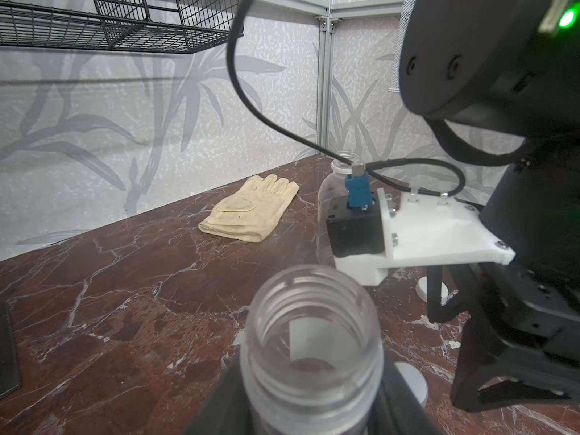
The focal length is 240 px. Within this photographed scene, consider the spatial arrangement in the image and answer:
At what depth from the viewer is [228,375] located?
0.233 ft

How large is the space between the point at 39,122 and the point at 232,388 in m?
0.548

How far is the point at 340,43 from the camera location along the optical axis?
2.361ft

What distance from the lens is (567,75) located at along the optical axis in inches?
2.35

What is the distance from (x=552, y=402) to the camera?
0.378 ft

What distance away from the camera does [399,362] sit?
0.256 m

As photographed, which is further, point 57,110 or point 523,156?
point 57,110

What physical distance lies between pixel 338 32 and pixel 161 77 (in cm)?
51.5

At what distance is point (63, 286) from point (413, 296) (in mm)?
482

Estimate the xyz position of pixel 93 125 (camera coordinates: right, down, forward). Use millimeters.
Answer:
(-345, -153, 464)

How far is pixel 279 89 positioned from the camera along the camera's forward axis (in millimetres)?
706

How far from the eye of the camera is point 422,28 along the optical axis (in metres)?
0.087

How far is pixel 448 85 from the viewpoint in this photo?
0.238ft

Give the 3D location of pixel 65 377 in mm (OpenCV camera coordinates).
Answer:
(-221, 148, 264)

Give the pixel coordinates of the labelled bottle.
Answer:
(312,339)

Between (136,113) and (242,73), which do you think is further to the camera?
(242,73)

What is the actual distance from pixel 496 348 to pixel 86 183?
24.02 inches

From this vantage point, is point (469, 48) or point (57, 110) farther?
point (57, 110)
